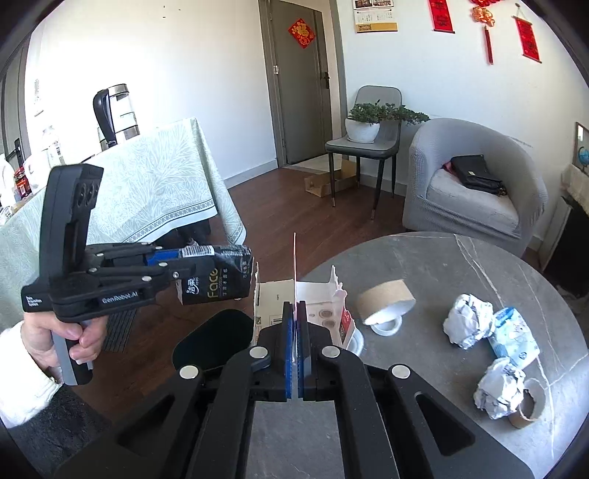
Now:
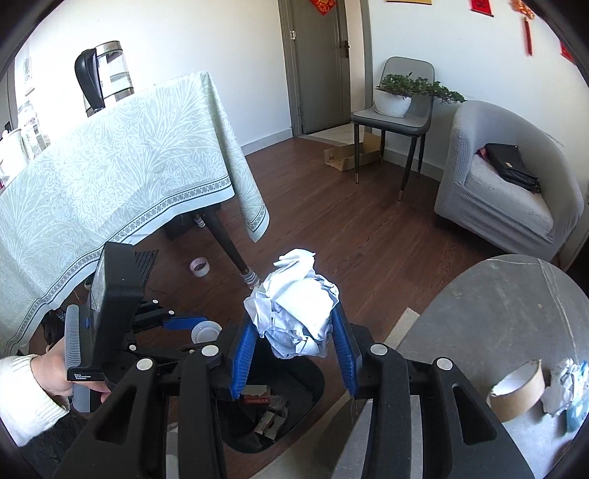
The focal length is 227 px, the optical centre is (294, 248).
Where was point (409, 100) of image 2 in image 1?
[377, 125]
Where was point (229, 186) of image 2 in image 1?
[213, 206]
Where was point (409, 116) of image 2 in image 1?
[379, 140]
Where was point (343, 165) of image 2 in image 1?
[321, 191]
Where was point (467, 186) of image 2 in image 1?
[428, 198]
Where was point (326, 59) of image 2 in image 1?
[307, 92]
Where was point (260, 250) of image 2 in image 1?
hidden
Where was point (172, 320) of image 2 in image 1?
moved
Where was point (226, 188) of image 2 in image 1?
[210, 208]
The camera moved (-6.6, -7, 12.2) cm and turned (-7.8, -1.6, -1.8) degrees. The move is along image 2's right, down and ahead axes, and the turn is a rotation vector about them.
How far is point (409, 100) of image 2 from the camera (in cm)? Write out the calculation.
Match in image 1: (377, 125)
Lens distortion: too large to triangulate
Depth ≈ 90.9 cm
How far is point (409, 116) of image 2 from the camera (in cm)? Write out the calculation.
Match in image 1: (379, 140)
Lens distortion: too large to triangulate
Depth ≈ 103.3 cm
